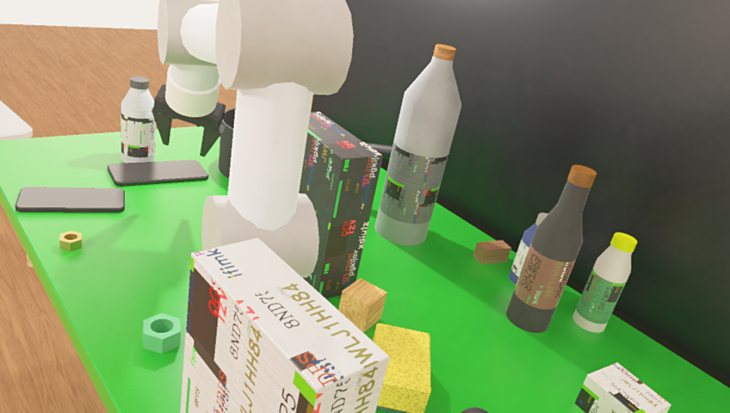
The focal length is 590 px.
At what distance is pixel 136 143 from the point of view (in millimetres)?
1007

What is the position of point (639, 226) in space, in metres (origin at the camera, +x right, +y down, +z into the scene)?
(0.399, 0.029, 0.857)

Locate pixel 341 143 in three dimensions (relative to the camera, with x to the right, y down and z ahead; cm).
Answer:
(-2.9, -7.8, 72.7)

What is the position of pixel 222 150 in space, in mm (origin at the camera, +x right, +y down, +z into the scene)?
(-252, -100, 1042)

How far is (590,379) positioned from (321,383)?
432mm

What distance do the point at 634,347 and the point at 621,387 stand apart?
17.9 centimetres

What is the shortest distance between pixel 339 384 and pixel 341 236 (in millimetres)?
388

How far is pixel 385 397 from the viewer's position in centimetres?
61.0

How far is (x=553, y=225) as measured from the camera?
0.745 m

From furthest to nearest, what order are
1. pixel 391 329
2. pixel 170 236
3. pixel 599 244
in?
pixel 599 244
pixel 170 236
pixel 391 329

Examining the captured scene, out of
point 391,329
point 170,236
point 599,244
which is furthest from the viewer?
point 599,244

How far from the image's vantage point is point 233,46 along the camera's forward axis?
451mm

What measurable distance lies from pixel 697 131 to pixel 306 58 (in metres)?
0.580

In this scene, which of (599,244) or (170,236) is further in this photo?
(599,244)

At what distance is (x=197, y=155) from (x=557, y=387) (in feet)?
2.458

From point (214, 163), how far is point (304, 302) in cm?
72.8

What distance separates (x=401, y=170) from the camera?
2.965 feet

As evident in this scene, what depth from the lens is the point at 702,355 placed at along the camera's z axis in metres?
0.818

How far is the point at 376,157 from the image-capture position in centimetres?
71.1

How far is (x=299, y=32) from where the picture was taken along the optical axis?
45.0 centimetres

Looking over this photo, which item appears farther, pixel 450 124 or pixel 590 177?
pixel 450 124

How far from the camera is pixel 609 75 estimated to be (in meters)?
0.856
